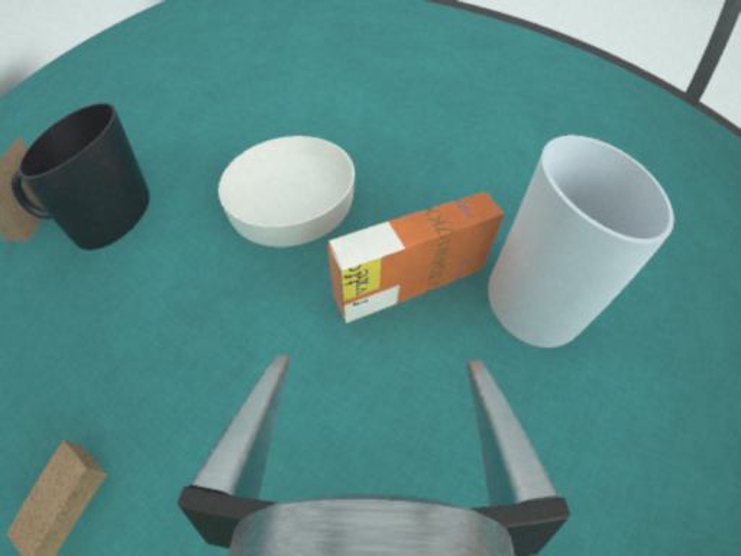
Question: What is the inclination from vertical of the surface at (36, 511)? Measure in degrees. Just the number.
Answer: 90

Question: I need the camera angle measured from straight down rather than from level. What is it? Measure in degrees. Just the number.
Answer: 34

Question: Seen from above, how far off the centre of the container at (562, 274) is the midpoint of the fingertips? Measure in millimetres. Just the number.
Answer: 130

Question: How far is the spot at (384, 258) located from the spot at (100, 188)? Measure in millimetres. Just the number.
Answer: 208

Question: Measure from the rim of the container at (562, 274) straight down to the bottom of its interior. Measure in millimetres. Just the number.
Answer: 97

